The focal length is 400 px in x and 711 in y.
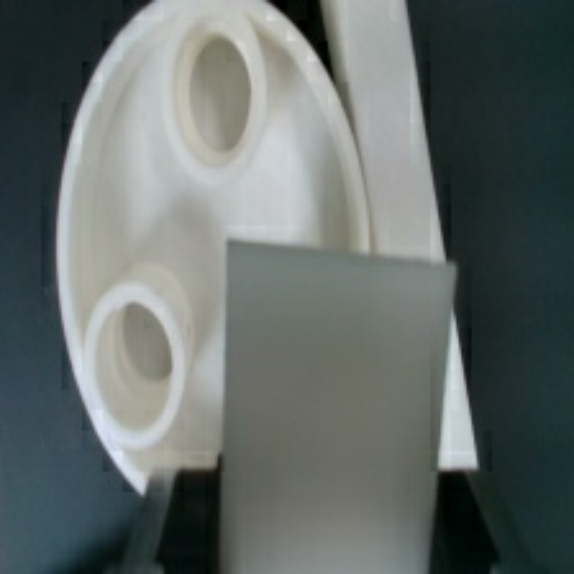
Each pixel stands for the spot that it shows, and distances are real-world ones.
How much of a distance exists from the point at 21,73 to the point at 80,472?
0.090 metres

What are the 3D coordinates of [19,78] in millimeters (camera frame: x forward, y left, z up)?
(148, 100, 42)

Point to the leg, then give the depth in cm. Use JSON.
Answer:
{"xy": [334, 385], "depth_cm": 7.7}

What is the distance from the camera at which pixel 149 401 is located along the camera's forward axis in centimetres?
14.7

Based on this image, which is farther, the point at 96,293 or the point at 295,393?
the point at 96,293

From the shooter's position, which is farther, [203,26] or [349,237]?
[349,237]

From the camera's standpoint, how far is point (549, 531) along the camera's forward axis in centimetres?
18.2

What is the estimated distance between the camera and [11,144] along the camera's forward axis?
0.151 meters

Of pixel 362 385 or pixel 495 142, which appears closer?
pixel 362 385

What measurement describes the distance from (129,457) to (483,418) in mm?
142

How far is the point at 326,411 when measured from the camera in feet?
0.255

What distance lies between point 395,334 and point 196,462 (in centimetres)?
10.5

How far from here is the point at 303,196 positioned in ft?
0.492

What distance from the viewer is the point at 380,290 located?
7.6 cm

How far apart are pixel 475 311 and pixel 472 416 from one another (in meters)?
0.026

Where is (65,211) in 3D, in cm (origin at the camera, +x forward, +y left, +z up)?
(13.3, 7.4, 1.3)

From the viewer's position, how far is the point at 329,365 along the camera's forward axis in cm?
7.7

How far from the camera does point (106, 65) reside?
0.429 feet

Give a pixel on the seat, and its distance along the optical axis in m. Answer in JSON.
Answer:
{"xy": [270, 219], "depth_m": 0.151}
